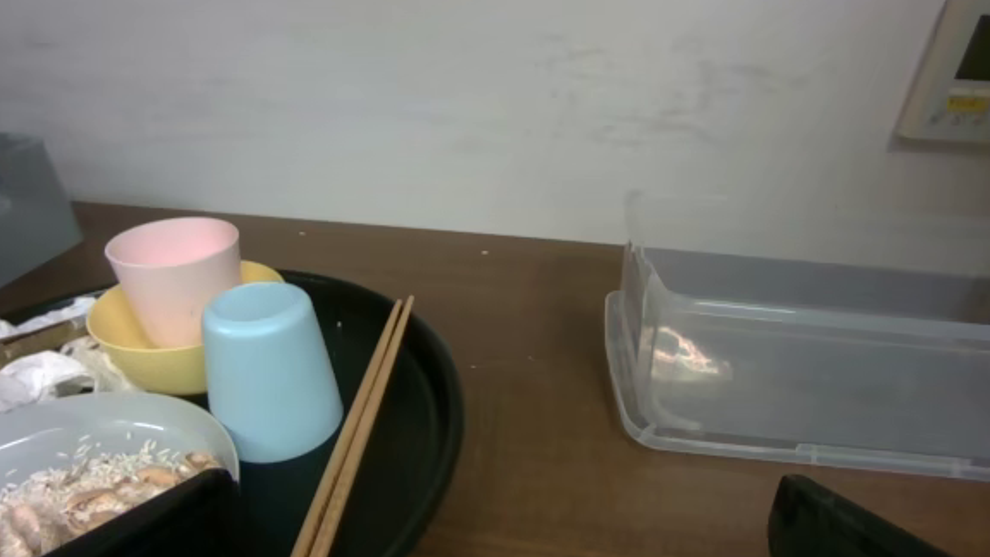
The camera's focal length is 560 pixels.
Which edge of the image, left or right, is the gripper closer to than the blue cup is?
Right
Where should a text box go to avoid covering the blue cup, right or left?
Right
